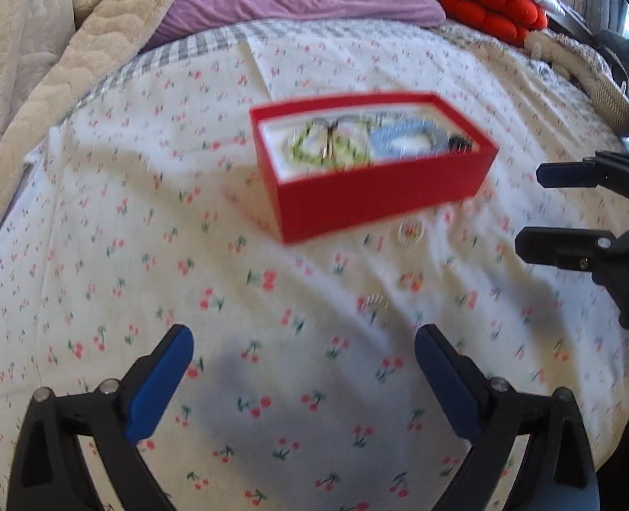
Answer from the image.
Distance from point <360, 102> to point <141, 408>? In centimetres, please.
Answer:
24.2 centimetres
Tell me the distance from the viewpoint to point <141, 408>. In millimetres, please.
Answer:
60 millimetres
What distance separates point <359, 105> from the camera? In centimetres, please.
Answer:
20.6 centimetres
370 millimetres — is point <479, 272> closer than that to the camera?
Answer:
yes
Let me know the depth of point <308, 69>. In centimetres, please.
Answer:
30.0 centimetres
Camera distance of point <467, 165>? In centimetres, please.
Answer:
17.3 centimetres
